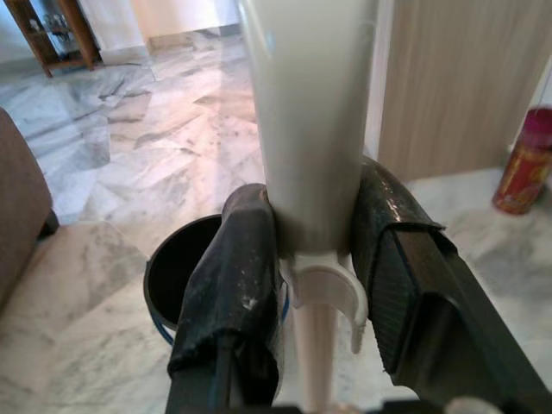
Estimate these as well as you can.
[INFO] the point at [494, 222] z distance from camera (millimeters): 1001
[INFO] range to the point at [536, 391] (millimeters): 66
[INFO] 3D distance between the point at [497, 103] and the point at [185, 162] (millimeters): 1090
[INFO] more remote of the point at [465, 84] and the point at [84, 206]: point at [84, 206]
